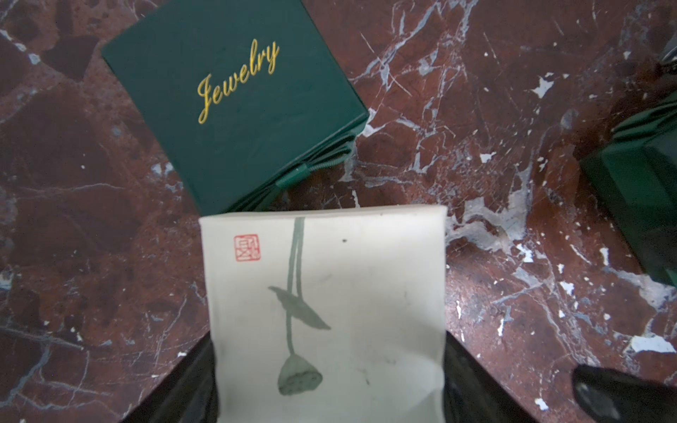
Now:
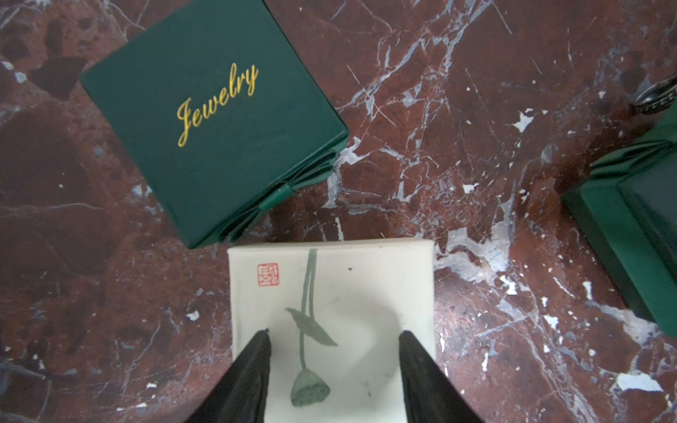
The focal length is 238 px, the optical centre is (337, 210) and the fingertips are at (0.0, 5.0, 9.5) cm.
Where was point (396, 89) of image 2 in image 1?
[411, 57]
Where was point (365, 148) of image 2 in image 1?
[380, 120]
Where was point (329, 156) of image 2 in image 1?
[347, 139]
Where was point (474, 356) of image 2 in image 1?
[490, 322]
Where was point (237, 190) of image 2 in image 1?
[258, 165]
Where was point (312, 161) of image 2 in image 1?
[330, 143]
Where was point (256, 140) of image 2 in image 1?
[277, 116]
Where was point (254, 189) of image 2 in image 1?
[272, 168]
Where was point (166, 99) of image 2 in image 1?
[186, 75]
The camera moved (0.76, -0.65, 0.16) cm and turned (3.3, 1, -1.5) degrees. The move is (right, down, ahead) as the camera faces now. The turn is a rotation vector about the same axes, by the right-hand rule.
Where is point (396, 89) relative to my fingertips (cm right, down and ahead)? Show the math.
Match in image 1: (411, 57)
Lens distortion: small
With the camera's turn undone = (411, 57) rotated by (-3.3, -1, 1.5) degrees = (408, 78)
Parallax in x = 408 − 396 = 12 px
Pixels from centre = 408 − 337 = 71 px
Depth = (focal length × move right − pixels from centre × move ahead) ÷ parallax = (238 × 0.76 − 71 × 0.16) ÷ 12 = (180.88 − 11.36) ÷ 12 = 169.52 ÷ 12 = 14.1 cm
Right of the camera ≈ 3.6 cm
Down from the camera ≈ -6.8 cm
From the fingertips = (right, down, depth) − fingertips = (3.6, -6.8, 14.1) − (0.0, 5.0, 9.5) = (3.6, -11.8, 4.6) cm
Between the fingers? no
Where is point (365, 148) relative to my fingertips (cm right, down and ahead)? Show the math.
Match in image 1: (380, 120)
Lens distortion: small
With the camera's turn undone = (380, 120) rotated by (-3.3, -1, 1.5) degrees = (377, 137)
Parallax in x = 377 − 365 = 12 px
Pixels from centre = 377 − 337 = 40 px
Depth = (focal length × move right − pixels from centre × move ahead) ÷ parallax = (238 × 0.76 − 40 × 0.16) ÷ 12 = (180.88 − 6.4) ÷ 12 = 174.48 ÷ 12 = 14.5 cm
Right of the camera ≈ 1.7 cm
Down from the camera ≈ -3.5 cm
From the fingertips = (right, down, depth) − fingertips = (1.7, -3.5, 14.5) − (0.0, 5.0, 9.5) = (1.7, -8.5, 5.0) cm
Between the fingers? no
